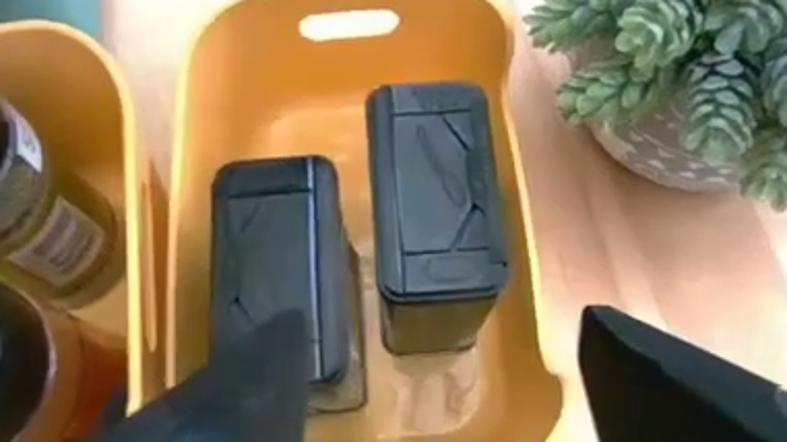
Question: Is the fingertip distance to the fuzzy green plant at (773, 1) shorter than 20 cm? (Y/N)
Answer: Y

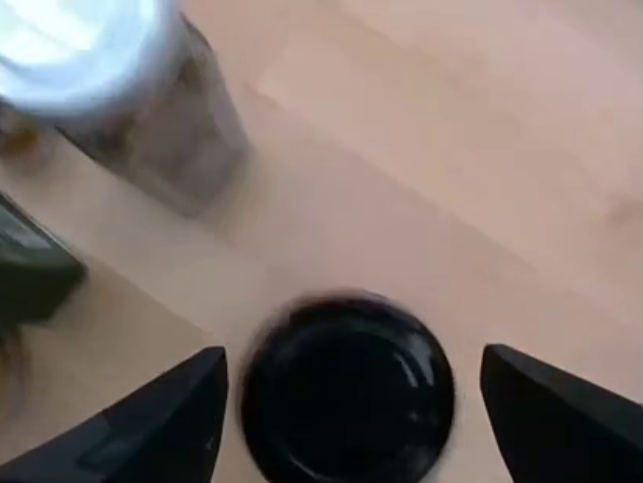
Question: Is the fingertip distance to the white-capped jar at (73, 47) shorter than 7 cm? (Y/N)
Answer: N

